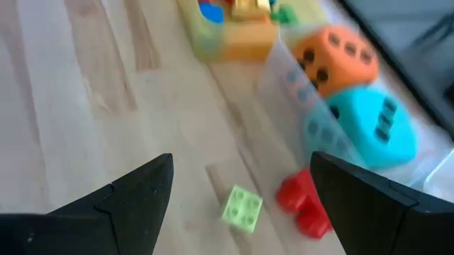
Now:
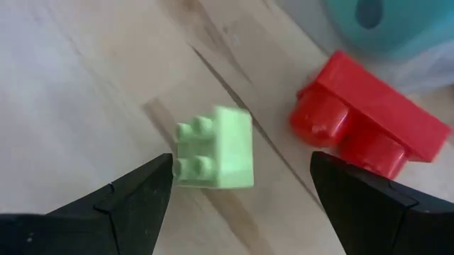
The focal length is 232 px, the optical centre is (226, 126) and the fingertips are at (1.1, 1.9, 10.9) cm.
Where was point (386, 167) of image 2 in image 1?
[318, 231]
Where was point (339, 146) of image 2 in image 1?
[299, 214]
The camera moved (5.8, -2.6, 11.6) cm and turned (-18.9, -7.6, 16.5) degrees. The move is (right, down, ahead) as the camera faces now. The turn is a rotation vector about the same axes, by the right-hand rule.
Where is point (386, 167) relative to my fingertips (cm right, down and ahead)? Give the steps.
Same point in image 1: (318, 231)
Lens distortion: small
With the camera's turn undone = (318, 231) rotated by (18.9, 7.6, -16.5) degrees = (363, 119)
Disparity in y = 119 − 167 = -48 px
Pixels from centre = 119 − 126 = -7 px
Depth = (focal length × move down − pixels from centre × move ahead) / disparity = (232 × (-2.6) − (-7) × 11.6) / (-48) = (-603.2 − (-81.2)) / (-48) = -522 / (-48) = 10.9 cm
Right of the camera ≈ 7.7 cm
Down from the camera ≈ 2.0 cm
Offset = (right, down, depth) − fingertips = (7.7, 2.0, 10.9) − (1.1, 1.9, 10.9) = (6.6, 0.1, 0.0) cm
Between the fingers? no
